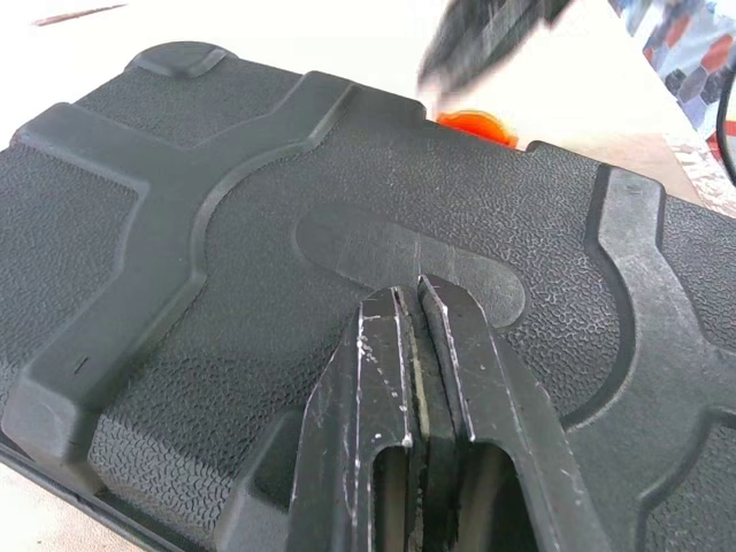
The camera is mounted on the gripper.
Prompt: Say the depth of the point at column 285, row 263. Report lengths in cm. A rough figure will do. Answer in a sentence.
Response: The point at column 285, row 263 is at a depth of 12 centimeters.

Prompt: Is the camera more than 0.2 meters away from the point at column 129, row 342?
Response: No

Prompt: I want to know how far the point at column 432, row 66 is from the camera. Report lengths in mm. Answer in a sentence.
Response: The distance between the lens and the point at column 432, row 66 is 164 millimeters.

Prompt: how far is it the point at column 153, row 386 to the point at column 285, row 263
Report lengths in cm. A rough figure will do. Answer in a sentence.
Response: A straight line from the point at column 153, row 386 to the point at column 285, row 263 would be 4 centimeters long.

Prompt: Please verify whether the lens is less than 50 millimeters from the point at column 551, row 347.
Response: No

